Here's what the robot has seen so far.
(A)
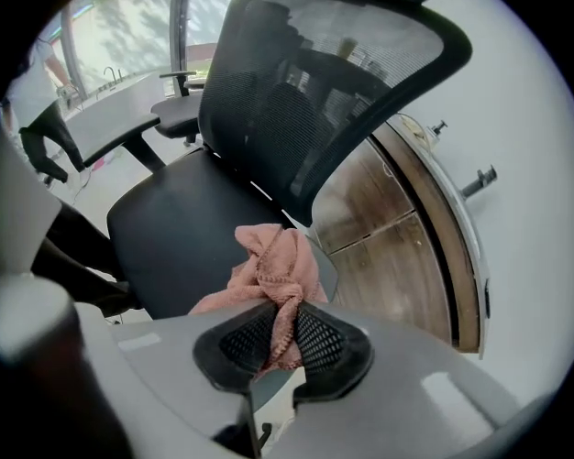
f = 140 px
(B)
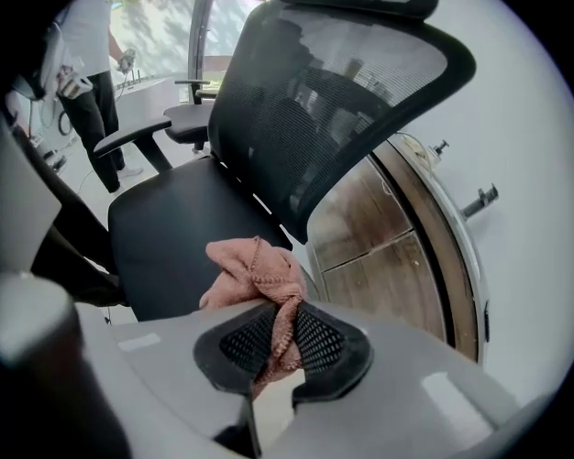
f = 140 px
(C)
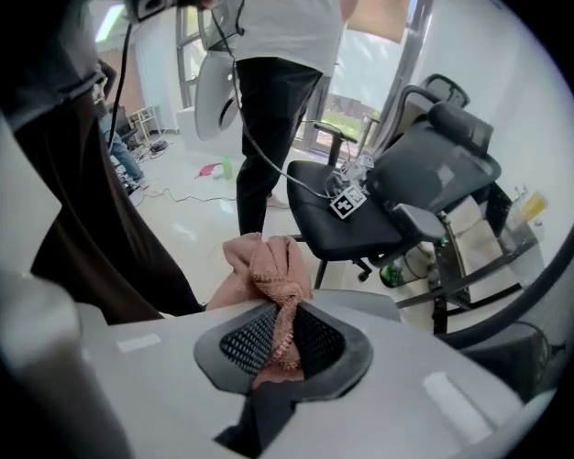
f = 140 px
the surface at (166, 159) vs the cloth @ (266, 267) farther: surface at (166, 159)
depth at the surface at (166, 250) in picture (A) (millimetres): 269
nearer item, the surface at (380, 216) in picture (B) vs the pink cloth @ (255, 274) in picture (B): pink cloth @ (255, 274) in picture (B)
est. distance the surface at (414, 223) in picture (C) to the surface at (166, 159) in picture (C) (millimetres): 2410
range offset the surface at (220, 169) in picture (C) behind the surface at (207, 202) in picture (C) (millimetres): 164
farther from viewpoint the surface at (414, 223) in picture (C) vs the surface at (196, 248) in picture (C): surface at (196, 248) in picture (C)
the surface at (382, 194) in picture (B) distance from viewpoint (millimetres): 331
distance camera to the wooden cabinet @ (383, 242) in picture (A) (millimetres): 345
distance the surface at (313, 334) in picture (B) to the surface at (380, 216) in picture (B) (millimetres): 373
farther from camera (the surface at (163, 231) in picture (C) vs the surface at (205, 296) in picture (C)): surface at (163, 231) in picture (C)
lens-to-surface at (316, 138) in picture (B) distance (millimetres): 197
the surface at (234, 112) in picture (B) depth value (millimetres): 271
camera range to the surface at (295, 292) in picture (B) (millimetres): 103
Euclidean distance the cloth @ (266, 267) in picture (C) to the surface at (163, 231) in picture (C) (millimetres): 1148
